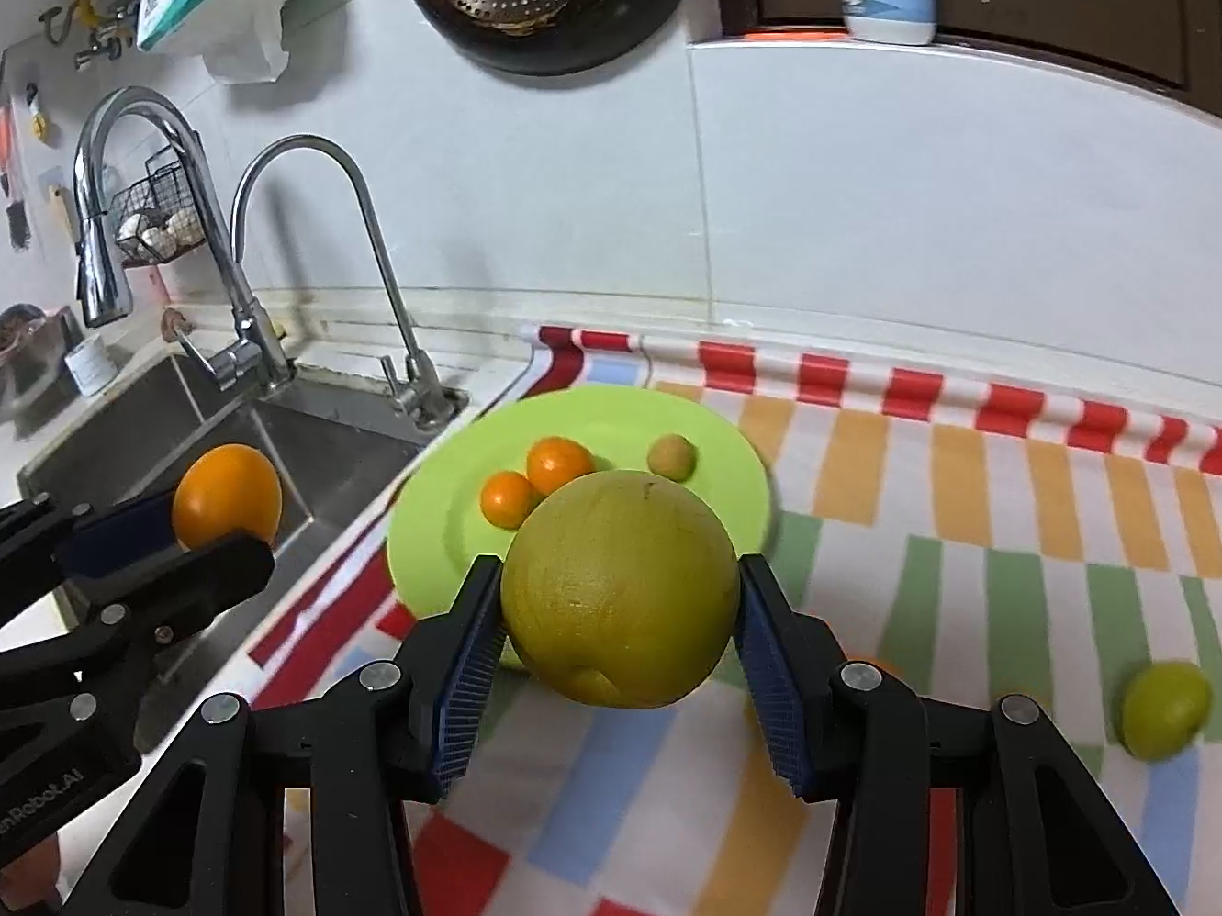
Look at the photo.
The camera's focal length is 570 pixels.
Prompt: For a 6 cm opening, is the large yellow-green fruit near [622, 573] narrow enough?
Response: yes

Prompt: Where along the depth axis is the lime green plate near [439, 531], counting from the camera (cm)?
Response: 31.6 cm

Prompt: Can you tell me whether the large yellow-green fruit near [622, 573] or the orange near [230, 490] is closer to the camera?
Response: the large yellow-green fruit

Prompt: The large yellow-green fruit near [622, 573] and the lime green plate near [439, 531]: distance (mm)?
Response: 248 mm

